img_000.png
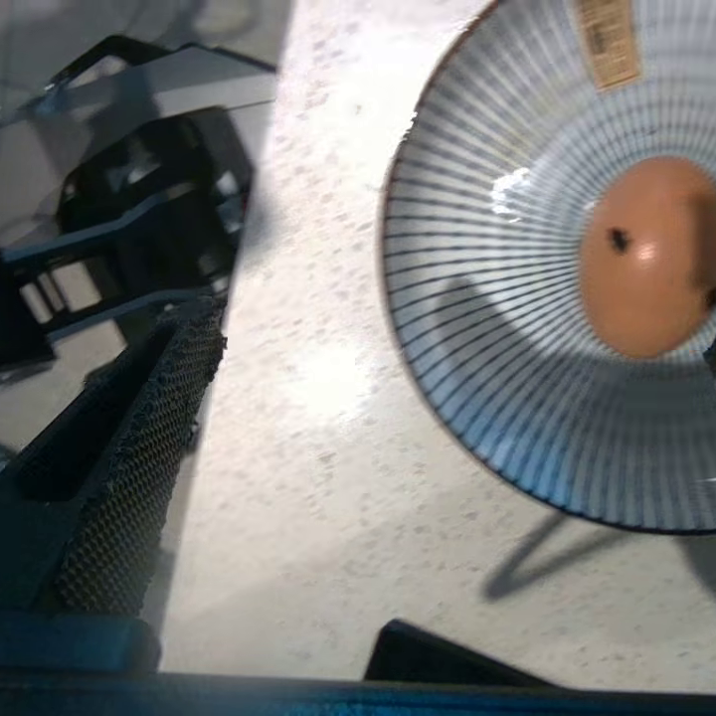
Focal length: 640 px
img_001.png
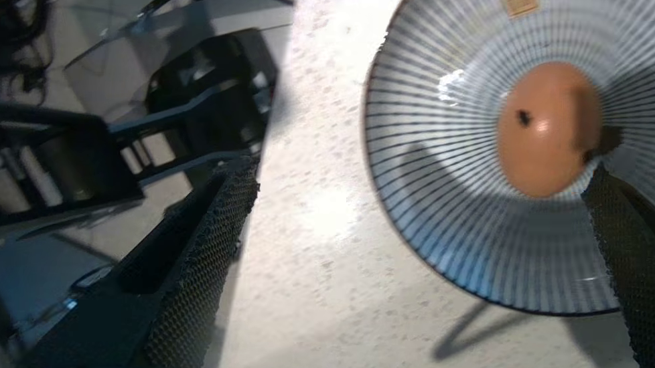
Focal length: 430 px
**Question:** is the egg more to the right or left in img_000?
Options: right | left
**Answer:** right

